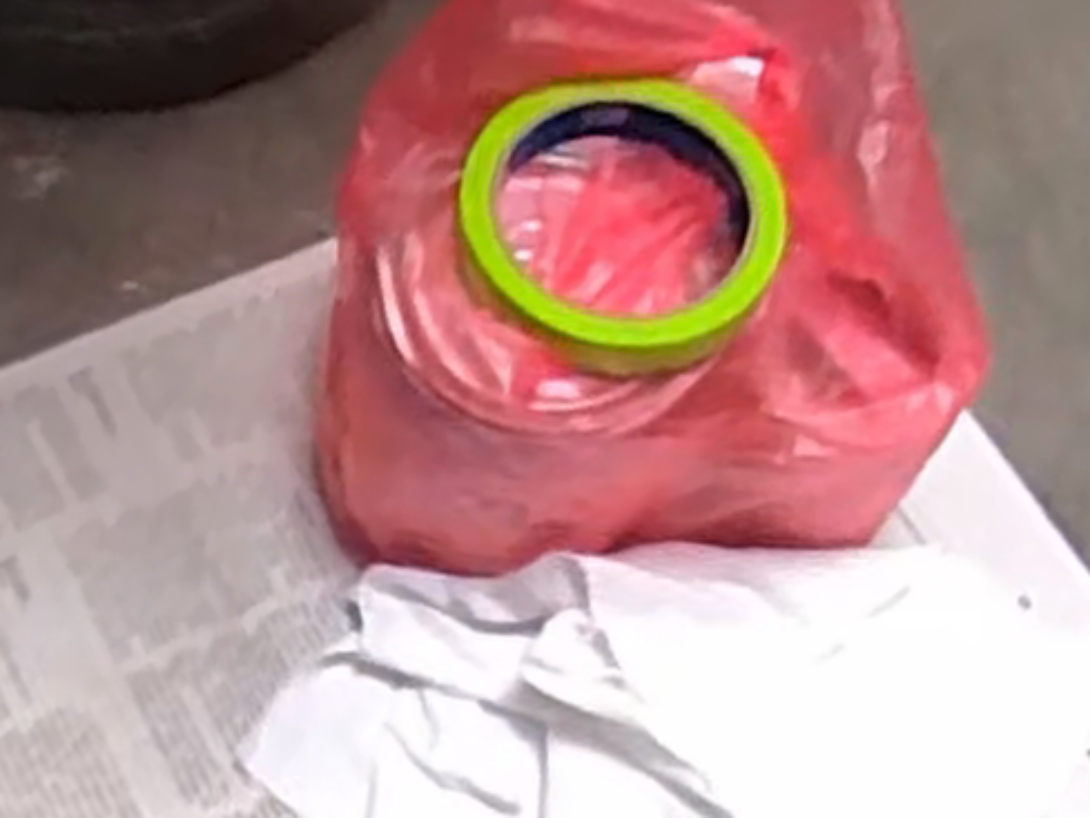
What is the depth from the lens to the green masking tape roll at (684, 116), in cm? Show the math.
Opposite edges: (455, 224), (789, 224)
True span parallel to the image plane ≈ 10.1 cm
Span in the image = 789 - 455 = 334 px
Focal length ≈ 1750 px
Depth = focal length * true span / span in the image = 1750 * 10.1 / 334 = 52.9 cm
